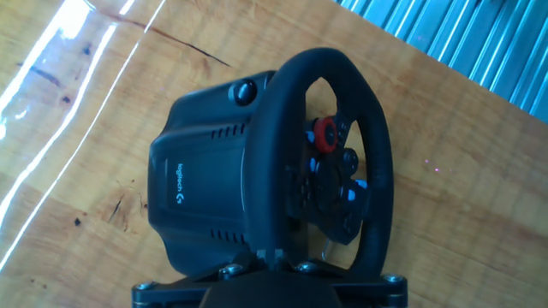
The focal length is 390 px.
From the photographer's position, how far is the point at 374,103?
461 mm

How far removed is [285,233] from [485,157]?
44.4 cm

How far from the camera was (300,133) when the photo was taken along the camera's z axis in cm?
34.3

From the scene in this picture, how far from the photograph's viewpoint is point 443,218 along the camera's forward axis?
1.943 ft

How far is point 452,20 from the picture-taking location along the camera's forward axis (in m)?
0.622

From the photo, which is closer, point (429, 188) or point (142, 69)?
point (142, 69)

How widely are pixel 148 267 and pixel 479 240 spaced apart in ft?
1.610

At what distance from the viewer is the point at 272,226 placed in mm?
301

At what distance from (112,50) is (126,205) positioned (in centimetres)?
21.6

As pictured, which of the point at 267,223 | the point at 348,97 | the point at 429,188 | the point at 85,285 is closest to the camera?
the point at 267,223

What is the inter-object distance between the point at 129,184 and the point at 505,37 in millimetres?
628

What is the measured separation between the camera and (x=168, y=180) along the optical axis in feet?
1.508

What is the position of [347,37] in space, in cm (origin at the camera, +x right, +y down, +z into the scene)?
(10.7, -17.3, 59.0)

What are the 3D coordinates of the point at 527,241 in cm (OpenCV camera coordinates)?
(39.4, 14.4, 61.0)

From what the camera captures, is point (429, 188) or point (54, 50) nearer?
point (54, 50)

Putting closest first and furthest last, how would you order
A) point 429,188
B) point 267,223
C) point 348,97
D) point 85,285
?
point 267,223
point 348,97
point 85,285
point 429,188

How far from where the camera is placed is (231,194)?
1.320ft

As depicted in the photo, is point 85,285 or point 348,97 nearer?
point 348,97

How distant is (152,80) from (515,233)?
23.53 inches

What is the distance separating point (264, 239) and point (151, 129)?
0.306m

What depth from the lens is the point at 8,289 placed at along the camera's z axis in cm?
49.9

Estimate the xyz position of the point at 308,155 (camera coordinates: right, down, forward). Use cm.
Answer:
(3.0, 0.5, 36.6)

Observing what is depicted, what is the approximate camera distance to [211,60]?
55.8 cm
